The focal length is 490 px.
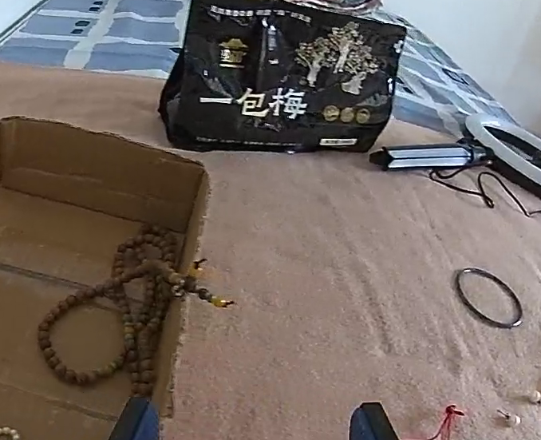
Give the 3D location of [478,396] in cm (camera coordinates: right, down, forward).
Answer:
(14.7, 11.8, 30.5)

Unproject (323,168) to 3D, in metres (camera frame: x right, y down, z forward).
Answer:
(0.054, -0.053, 0.499)

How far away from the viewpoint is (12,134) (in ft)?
1.031

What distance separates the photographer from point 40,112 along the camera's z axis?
45.2 cm

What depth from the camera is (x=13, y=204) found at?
0.324m

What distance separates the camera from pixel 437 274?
0.405 metres

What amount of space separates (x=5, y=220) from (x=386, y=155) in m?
0.376

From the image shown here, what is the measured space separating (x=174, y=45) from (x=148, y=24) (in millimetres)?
129

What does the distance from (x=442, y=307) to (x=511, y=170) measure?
35.5 cm

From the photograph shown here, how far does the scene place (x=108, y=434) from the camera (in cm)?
21.6

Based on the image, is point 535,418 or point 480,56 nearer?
point 535,418

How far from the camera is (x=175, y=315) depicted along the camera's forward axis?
22.8 cm

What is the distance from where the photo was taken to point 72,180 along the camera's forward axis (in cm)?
33.5

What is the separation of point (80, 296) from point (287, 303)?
13.8cm

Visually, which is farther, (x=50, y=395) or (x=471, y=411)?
(x=471, y=411)

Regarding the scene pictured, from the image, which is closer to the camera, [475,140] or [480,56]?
[475,140]

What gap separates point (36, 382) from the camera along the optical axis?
0.740 ft

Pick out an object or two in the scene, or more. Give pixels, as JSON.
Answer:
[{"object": "long brown wooden bead strand", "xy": [122, 327]}]
